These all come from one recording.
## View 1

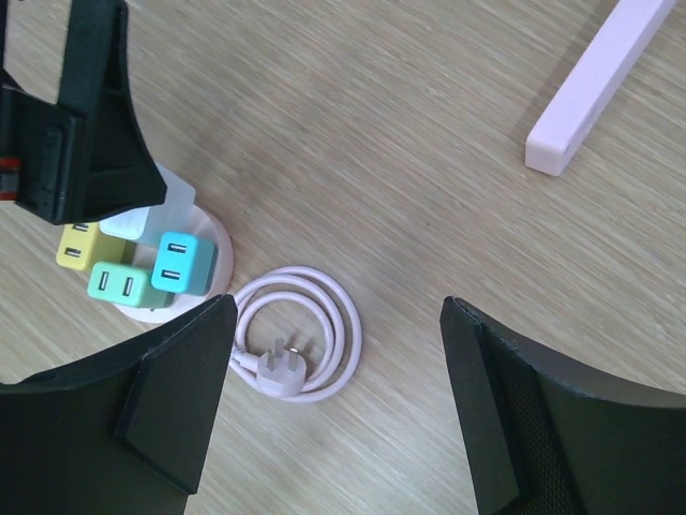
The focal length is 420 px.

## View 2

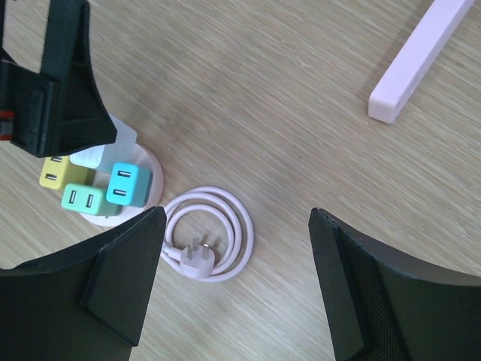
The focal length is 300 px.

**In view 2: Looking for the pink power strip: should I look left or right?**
right

